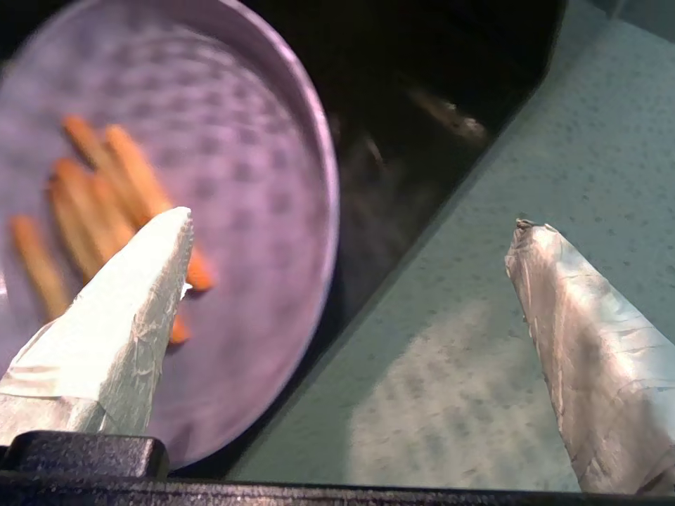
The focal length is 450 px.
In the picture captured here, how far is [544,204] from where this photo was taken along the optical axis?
22.5 cm

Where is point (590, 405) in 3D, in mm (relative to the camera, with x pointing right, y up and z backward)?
(47, -28, -86)

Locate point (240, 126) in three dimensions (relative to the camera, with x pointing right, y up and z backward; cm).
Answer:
(-4.2, 5.5, -19.3)

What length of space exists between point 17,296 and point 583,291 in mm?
250

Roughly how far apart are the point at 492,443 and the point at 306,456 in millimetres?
102

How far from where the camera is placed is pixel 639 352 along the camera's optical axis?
0.081 m

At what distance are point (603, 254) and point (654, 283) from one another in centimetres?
2.4

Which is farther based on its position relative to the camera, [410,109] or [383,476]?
[383,476]

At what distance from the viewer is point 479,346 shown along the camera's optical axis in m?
0.233

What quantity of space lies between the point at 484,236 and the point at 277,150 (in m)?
0.114

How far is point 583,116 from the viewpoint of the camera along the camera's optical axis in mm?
219

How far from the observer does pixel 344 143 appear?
0.644 ft

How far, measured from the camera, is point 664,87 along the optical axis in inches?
8.15

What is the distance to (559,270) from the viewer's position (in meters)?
0.098

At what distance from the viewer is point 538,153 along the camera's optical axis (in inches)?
8.88
